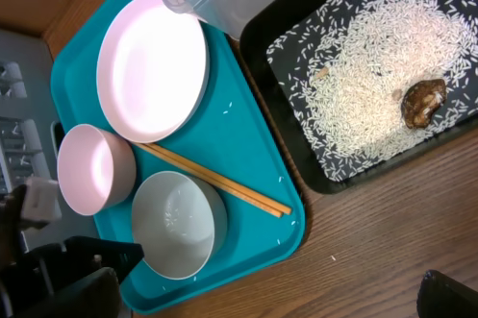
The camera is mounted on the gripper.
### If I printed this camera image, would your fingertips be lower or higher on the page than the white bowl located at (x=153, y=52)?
Lower.

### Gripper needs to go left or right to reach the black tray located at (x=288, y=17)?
Right.

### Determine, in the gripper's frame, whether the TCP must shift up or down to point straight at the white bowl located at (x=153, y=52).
Up.

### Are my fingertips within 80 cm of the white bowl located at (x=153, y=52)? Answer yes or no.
Yes.

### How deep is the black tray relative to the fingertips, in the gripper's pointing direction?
27.9 cm.

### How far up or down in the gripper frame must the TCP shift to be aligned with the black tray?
8.2 cm up.

